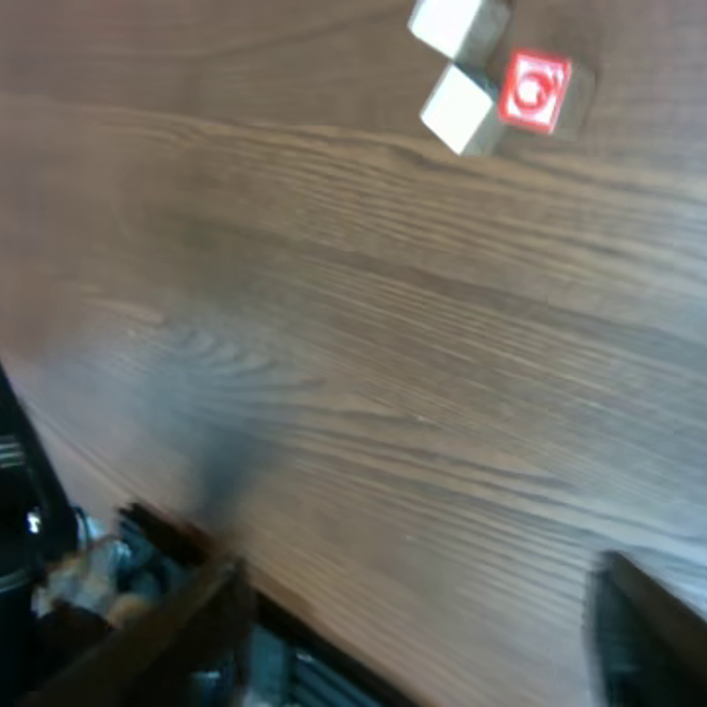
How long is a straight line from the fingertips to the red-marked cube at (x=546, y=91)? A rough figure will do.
25 centimeters

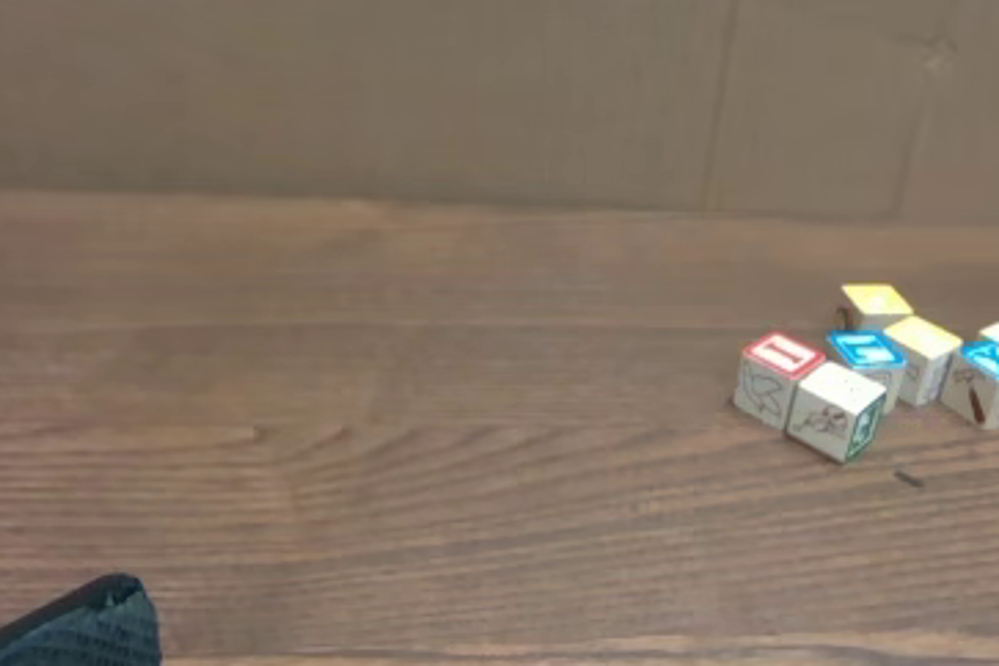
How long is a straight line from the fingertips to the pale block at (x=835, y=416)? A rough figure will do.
32 centimeters

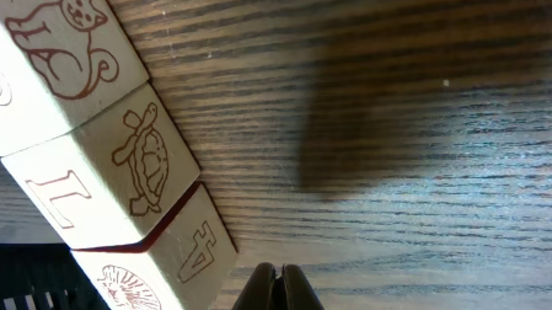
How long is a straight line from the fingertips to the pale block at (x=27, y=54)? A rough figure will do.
7 centimeters

